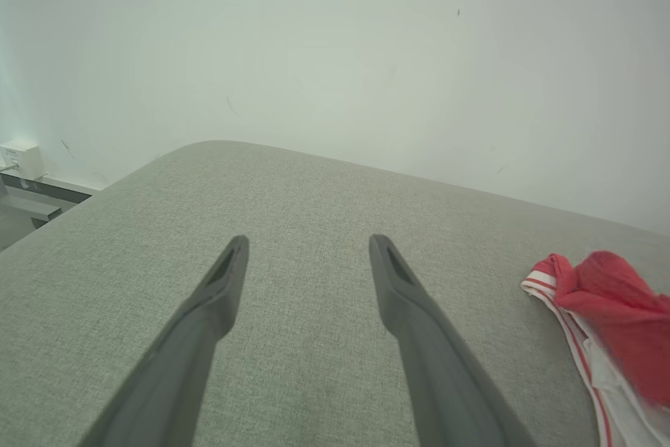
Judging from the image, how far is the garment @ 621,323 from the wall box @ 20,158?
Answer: It's about 1.170 m.
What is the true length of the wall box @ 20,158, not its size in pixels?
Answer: Roughly 0.110 m.
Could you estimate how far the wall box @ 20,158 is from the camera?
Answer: The camera is 0.782 m from the wall box @ 20,158.
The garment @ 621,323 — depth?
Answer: Looks like 0.200 m.
